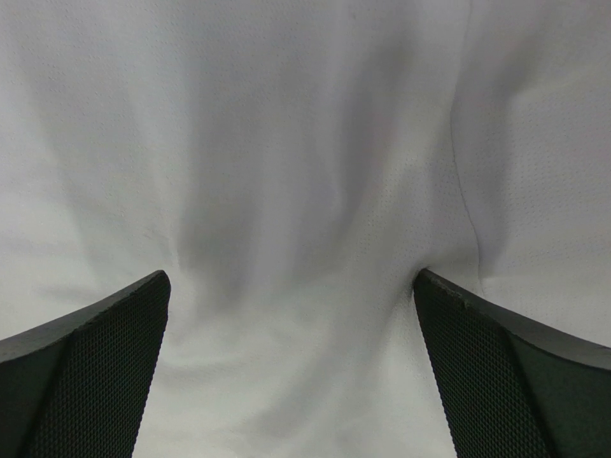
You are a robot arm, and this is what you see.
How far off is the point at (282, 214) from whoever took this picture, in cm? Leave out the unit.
15

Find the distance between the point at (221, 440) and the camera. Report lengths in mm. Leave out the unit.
207

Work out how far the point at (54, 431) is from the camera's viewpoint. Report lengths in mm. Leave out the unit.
77

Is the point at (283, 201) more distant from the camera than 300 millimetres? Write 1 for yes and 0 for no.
0

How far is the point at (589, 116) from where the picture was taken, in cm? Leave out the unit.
12

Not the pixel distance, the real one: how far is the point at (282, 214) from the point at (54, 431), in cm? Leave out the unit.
9

